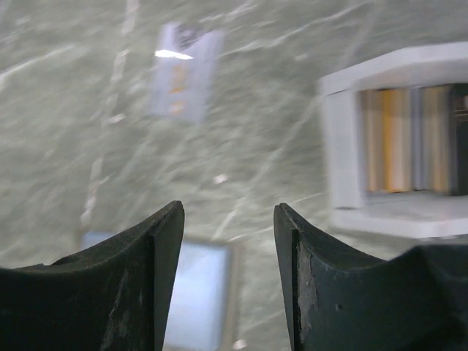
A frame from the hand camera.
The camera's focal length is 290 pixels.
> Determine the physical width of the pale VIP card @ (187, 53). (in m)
0.054 m
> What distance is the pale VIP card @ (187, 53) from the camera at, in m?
0.262 m
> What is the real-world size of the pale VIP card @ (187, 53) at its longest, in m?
0.084 m
